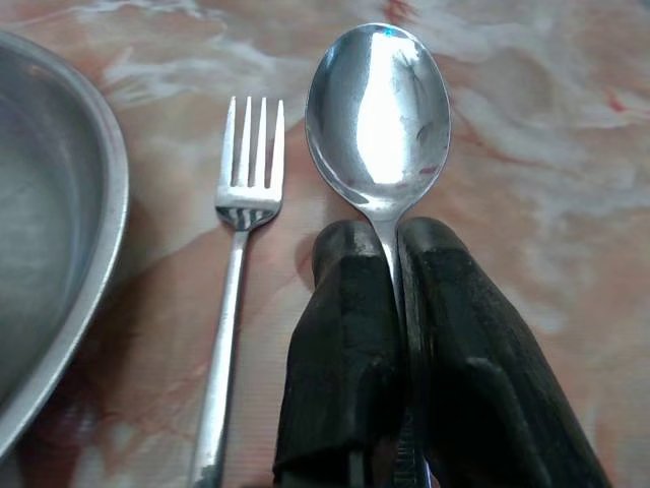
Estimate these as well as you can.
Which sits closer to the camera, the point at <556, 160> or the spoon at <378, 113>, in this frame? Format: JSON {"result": "spoon at <378, 113>"}
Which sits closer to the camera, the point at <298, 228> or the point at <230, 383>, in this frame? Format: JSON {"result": "point at <230, 383>"}
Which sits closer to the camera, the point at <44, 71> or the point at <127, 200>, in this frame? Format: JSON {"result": "point at <127, 200>"}
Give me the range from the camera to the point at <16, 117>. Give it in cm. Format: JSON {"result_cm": 14.4}
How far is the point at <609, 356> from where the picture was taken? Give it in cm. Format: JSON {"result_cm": 12.6}
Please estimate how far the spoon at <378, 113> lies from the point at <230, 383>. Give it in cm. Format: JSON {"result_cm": 8.4}
